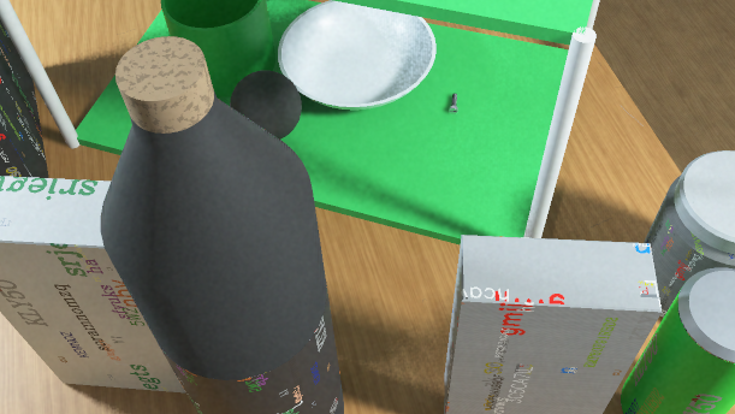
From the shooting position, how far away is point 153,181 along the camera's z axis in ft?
0.89

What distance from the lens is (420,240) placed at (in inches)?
22.82

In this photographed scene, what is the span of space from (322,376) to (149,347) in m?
0.12

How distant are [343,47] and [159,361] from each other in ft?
1.08

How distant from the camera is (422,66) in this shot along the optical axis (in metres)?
0.64

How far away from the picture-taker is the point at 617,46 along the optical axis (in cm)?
196.0

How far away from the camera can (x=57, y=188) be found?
1.271ft

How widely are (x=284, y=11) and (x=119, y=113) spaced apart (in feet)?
0.59

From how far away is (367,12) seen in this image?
2.243 ft

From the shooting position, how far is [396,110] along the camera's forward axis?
25.30 inches

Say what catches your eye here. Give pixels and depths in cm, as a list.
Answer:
- bowl (355,54): 67.6 cm
- box (55,278): 39.7 cm
- jar (723,220): 45.4 cm
- mug (226,42): 60.9 cm

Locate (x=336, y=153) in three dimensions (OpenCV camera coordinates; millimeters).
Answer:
(-25, -43, 618)

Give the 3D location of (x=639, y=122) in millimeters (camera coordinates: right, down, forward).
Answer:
(219, -69, 638)

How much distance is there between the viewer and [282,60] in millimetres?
638
